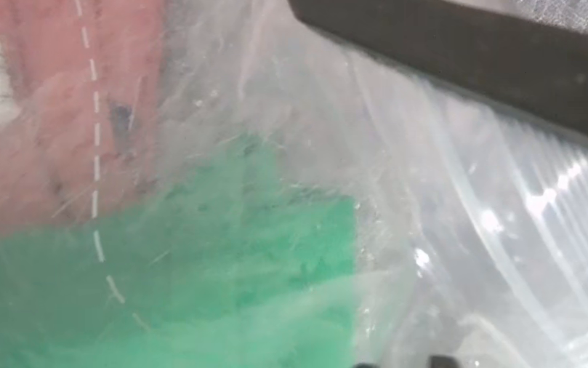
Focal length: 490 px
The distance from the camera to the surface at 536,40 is 2.1in.
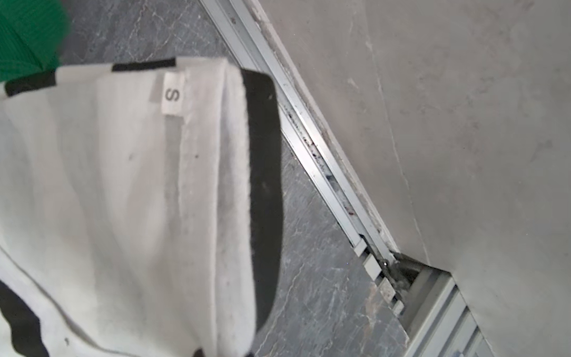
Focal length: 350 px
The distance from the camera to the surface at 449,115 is 9.8in.
